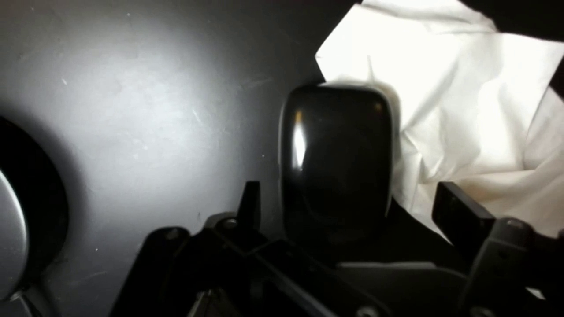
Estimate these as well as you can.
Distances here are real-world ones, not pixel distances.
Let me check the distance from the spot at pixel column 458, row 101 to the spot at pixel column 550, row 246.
About 3.5 inches
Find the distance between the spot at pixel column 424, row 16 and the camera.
About 6.4 inches
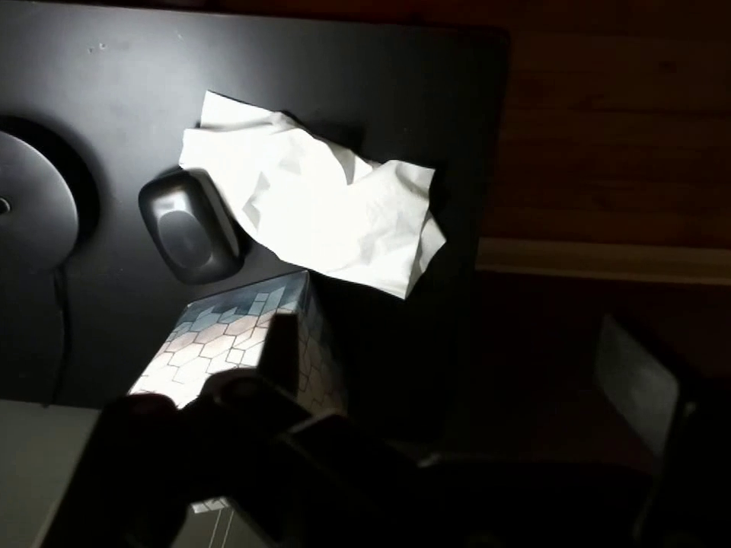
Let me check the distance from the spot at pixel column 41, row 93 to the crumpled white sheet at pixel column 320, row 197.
About 8.5 inches
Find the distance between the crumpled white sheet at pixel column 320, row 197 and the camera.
About 16.2 inches
